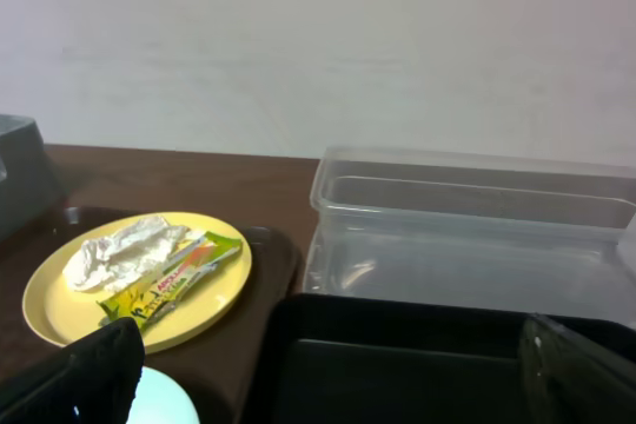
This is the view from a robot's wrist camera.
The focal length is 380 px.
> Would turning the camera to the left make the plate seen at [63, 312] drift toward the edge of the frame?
no
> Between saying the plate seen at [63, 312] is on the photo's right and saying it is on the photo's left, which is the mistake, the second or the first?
the first
